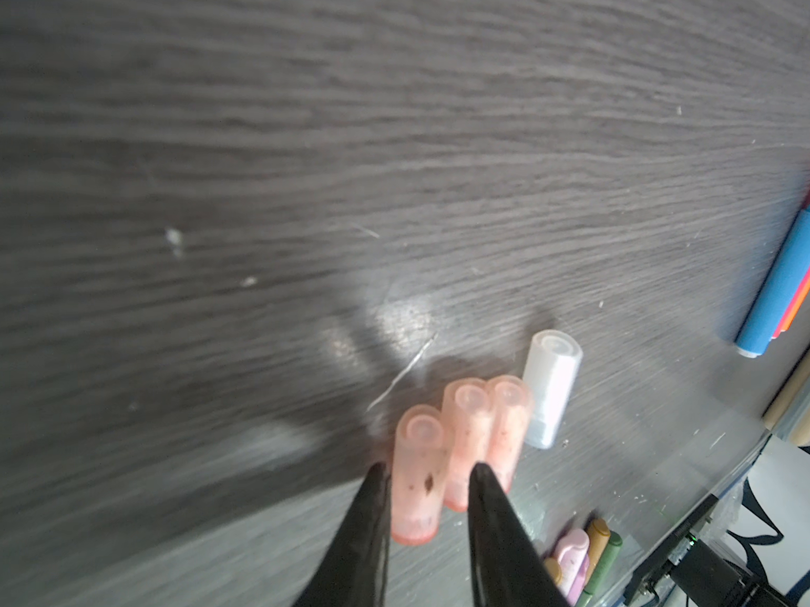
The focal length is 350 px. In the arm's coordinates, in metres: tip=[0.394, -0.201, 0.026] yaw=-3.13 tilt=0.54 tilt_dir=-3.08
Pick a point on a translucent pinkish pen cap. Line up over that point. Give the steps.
Translucent pinkish pen cap: pixel (418, 476)
Going straight down, the gripper lands at: (424, 489)
Gap right in the image ≈ -0.001 m
Gap up in the image ≈ 0.004 m
Image right, in the arm's axes = (cos(yaw), sin(yaw)) = (cos(-3.13), sin(-3.13)) = (-1.000, -0.012)
Image up, in the arm's axes = (-sin(yaw), cos(yaw)) = (0.012, -1.000)
Move = gap right · image right + gap up · image up = -0.001 · (-1.000, -0.012) + 0.004 · (0.012, -1.000) = (0.001, -0.004) m
New position = tip + move = (0.394, -0.201) + (0.001, -0.004) = (0.395, -0.205) m
Length of the move = √(0.001² + (-0.004)²) = 0.004 m
Lined up before moving (within 0.02 m)? 0.004 < 0.02, so yes
